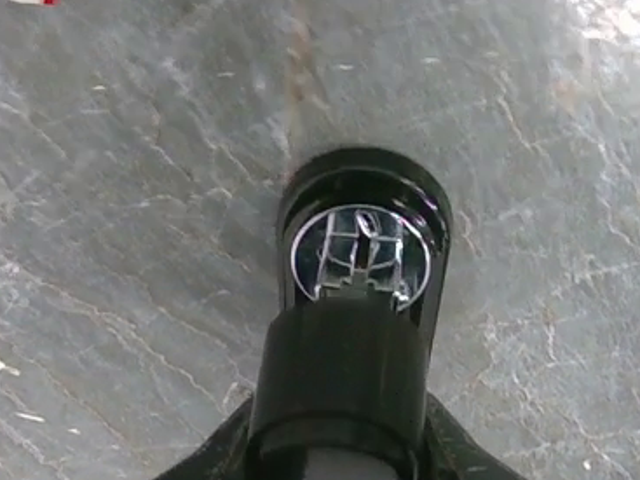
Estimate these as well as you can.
The distance separating the black stapler at (332, 372) and the spot at (347, 351) is roughly 5 millimetres.
The actual distance between the spot at (614, 327) and the spot at (72, 198) is close to 126 millimetres.
Looking through the camera, the black stapler at (332, 372) is about 108 millimetres away.
In the comparison between the spot at (72, 198) and the spot at (391, 175), the closer to the camera is the spot at (391, 175).
